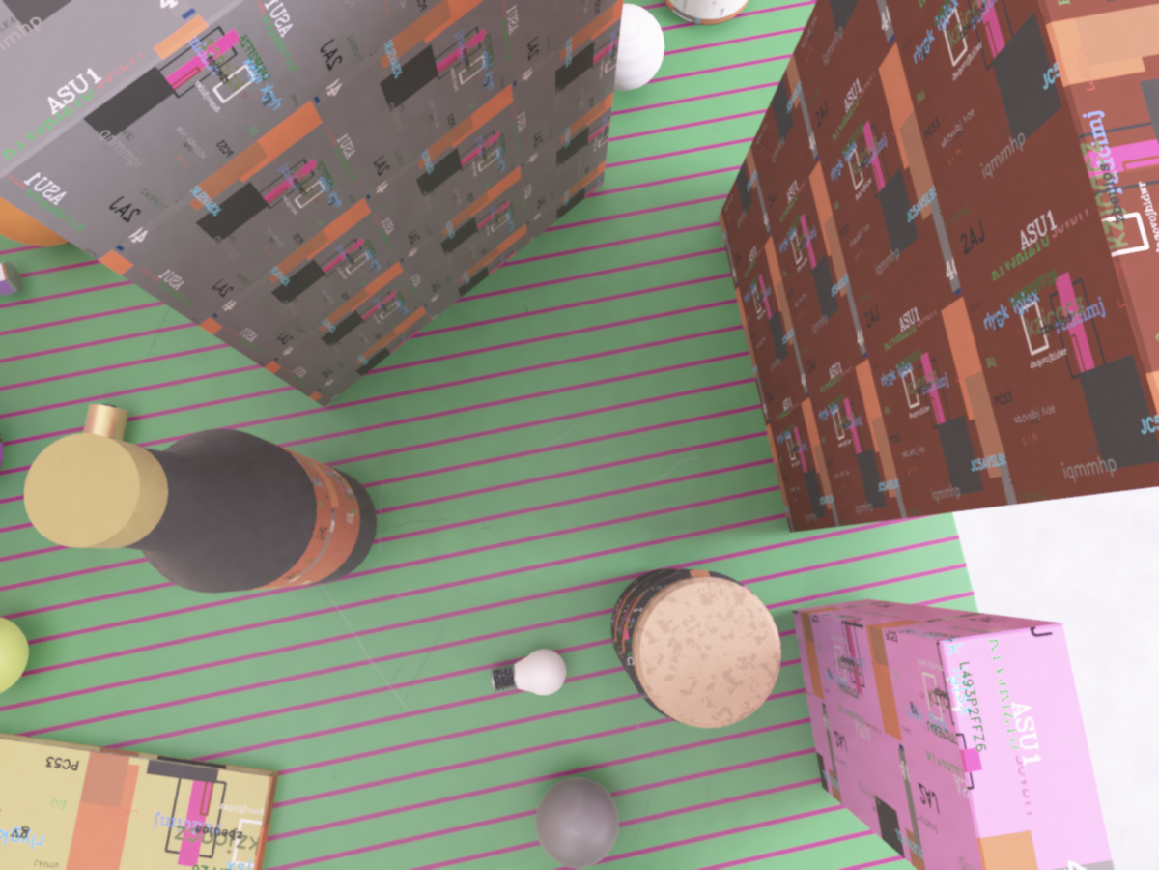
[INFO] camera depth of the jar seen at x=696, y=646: 33.6 cm
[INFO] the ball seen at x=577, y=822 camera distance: 40.8 cm
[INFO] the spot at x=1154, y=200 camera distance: 18.0 cm
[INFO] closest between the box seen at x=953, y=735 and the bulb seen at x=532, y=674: the box
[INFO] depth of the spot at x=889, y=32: 25.4 cm
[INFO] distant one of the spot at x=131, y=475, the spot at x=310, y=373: the spot at x=310, y=373
